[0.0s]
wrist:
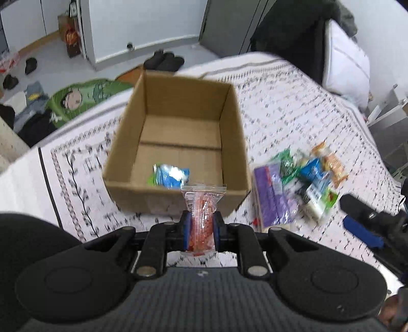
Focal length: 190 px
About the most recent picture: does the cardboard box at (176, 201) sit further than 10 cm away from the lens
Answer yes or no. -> Yes.
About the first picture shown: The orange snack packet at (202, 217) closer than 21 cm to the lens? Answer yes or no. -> Yes.
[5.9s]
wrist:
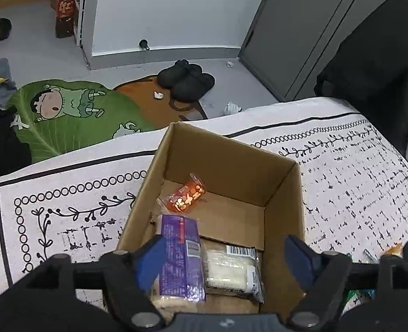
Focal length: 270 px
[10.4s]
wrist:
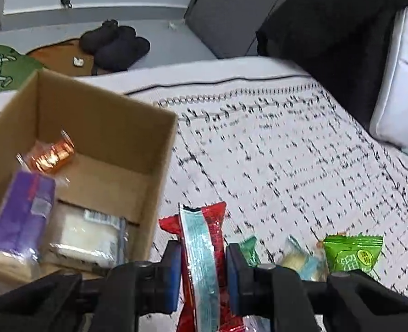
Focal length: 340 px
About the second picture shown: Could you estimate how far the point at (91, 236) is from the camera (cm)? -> 28.3 cm.
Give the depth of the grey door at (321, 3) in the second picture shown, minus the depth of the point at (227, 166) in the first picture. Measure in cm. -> 77.9 cm.
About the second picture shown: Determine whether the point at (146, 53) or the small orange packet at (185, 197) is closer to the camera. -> The small orange packet at (185, 197).
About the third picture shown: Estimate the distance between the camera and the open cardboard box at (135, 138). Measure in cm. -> 34.5 cm.
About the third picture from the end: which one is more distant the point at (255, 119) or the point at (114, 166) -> The point at (255, 119).
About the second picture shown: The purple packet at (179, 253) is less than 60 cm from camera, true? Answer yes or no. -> Yes.
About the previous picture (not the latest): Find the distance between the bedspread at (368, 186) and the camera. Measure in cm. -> 44.5 cm.
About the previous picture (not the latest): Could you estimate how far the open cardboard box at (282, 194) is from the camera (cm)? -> 31.5 cm.
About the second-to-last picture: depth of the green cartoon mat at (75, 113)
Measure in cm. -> 98.1 cm.
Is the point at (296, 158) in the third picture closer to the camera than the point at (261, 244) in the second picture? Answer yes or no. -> No.
